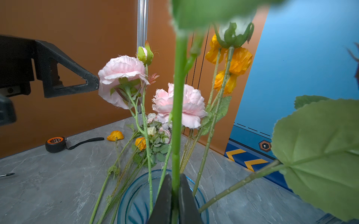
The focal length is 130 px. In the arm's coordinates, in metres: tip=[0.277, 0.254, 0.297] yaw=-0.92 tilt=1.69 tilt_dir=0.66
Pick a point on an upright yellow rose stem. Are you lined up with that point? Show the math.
Upright yellow rose stem: pixel (178, 97)
Going straight down, the gripper lands at: (173, 179)
Offset right in the picture ~ -0.005 m, after correcting for the viewing angle (in raw pixels, the point is right of the landing spot)
Offset up in the picture ~ -0.012 m, after correcting for the viewing angle (in raw pixels, the point is above the landing spot)
Picture right, in the arm's axes = (cos(yaw), sin(yaw)) = (cos(-0.92), sin(-0.92)) = (0.606, -0.796)
Picture up, in the arm's axes = (-sin(yaw), cos(yaw)) = (0.796, 0.606)
Move = offset right * picture right + offset up * picture up = -0.005 * (0.606, -0.796) + (-0.012) * (0.796, 0.606) = (-0.013, -0.003) m
New position = tip + move = (0.277, 0.254) + (-0.013, -0.003) = (0.264, 0.251) m
Distance to move = sqrt((-0.013)**2 + (-0.003)**2) = 0.013 m
Lined up (within 0.02 m)? 0.013 < 0.02, so yes
